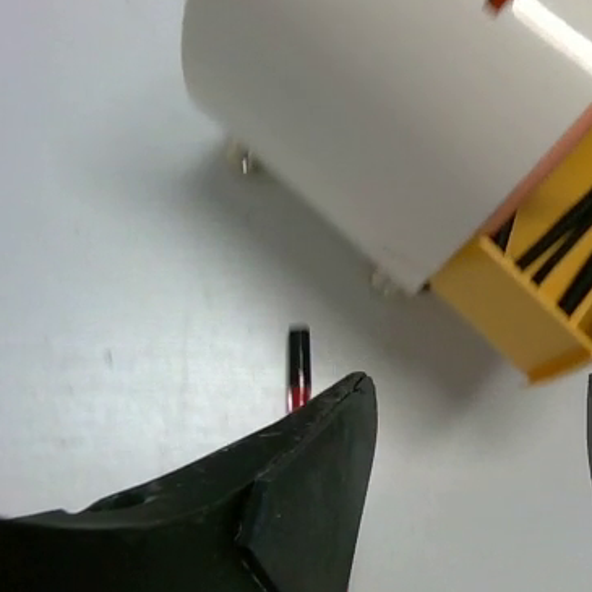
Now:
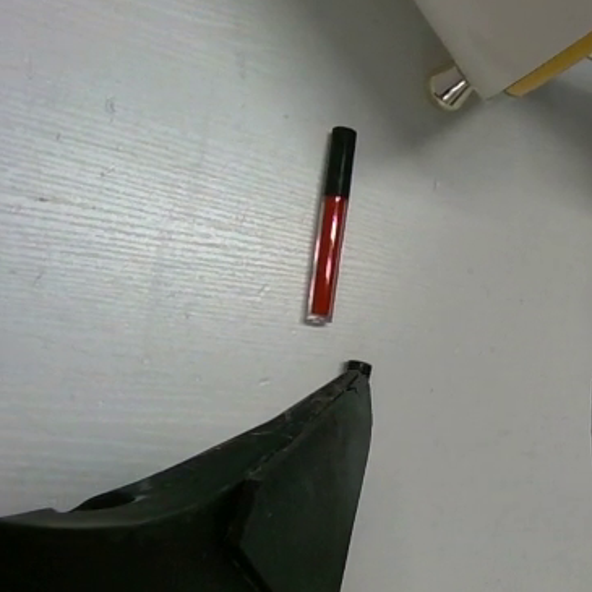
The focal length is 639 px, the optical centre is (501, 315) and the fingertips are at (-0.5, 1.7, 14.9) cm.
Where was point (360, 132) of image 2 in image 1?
[315, 329]
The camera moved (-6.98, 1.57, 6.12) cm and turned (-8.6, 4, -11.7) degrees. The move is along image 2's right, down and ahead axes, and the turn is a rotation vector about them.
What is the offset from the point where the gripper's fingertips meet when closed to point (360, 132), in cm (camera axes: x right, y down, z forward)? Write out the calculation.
Same point in image 1: (315, 329)
Lens distortion: small
Corrected for the turn = (315, 329) rotated by (8.6, -4, 11.7) degrees = (274, 188)
Disparity in x = 274 − 360 = -86 px
Pixels from centre = 274 − 501 = -227 px
Depth = (focal length × move right − pixels from centre × move ahead) ÷ disparity = (639 × (-6.98) − (-227) × 6.12) ÷ (-86) = (-4460.22 − (-1389.24)) ÷ (-86) = -3070.98 ÷ (-86) = 35.7 cm
Right of the camera = (x − centre x) × depth ÷ focal length = (360 − 501) × 35.7 ÷ 639 = -7.9 cm
Down from the camera = (y − centre y) × depth ÷ focal length = (132 − 315) × 35.7 ÷ 639 = -10.2 cm
From the fingertips = (right, down, depth) − fingertips = (-7.9, -10.2, 35.7) − (-0.5, 1.7, 14.9) = (-7.4, -11.9, 20.8) cm
Is that point where the fingertips would close? no
